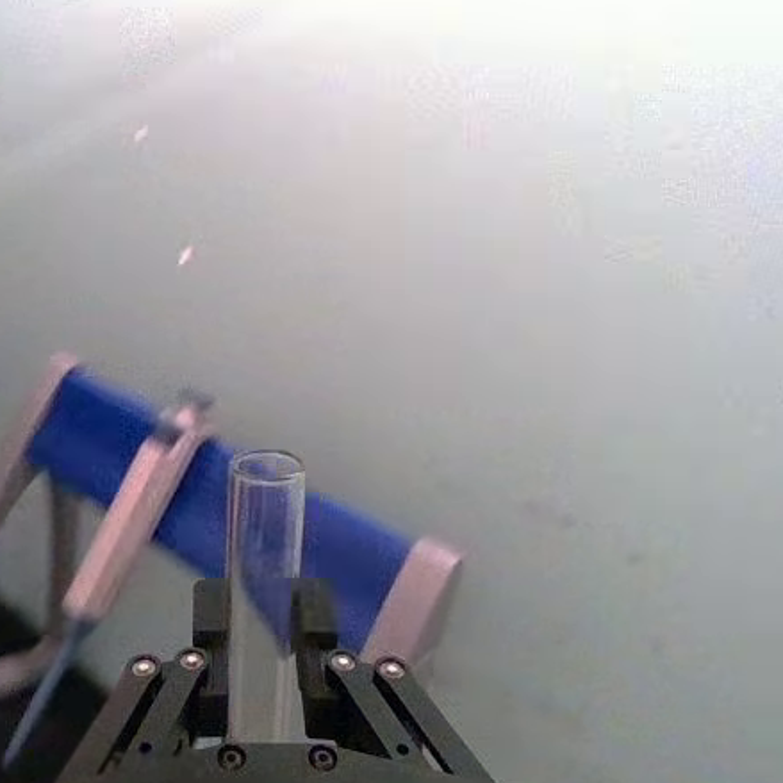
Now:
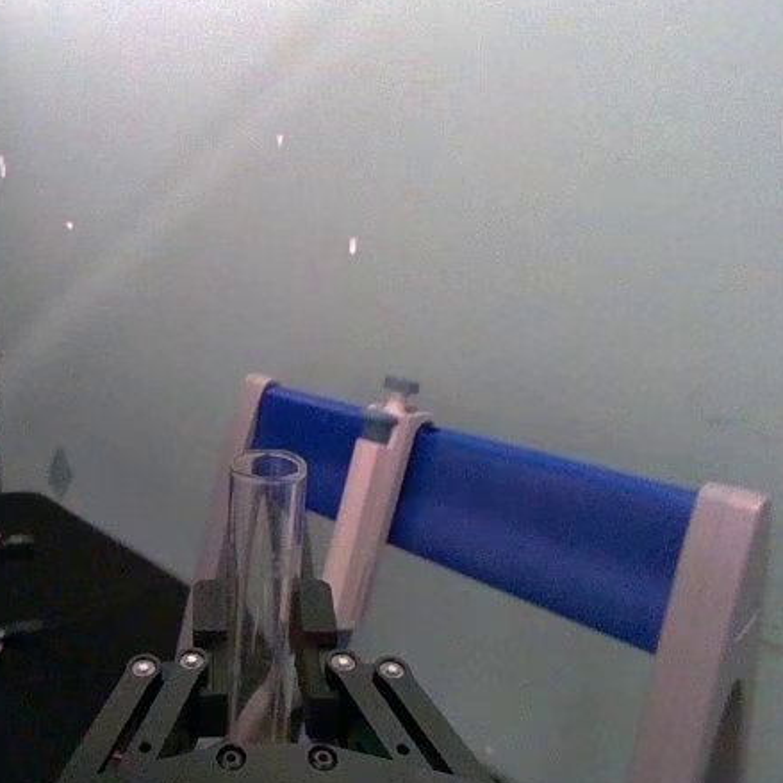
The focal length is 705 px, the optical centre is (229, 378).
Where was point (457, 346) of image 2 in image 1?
[254, 372]
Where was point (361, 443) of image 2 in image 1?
[148, 441]
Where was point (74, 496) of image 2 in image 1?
out of view
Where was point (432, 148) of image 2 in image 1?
[273, 187]
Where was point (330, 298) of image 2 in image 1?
[151, 299]
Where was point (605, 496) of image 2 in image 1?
[342, 533]
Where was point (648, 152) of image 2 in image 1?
[444, 247]
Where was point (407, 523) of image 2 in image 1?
[172, 527]
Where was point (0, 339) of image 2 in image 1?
out of view
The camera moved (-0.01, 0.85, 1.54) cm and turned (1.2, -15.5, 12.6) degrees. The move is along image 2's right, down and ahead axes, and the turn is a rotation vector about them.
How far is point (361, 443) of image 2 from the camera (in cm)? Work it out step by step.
In image 1: (148, 441)
Lens distortion: small
Without the rotation = (148, 441) rotated by (-1.2, 15.5, -12.6) degrees = (356, 452)
Disparity in y = 452 - 443 = 9 px, too small to triangulate
Estimated depth ~ 36.4 cm
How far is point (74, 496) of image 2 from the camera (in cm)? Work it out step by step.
In image 1: out of view, so can't triangulate
Estimated depth ~ 92.3 cm
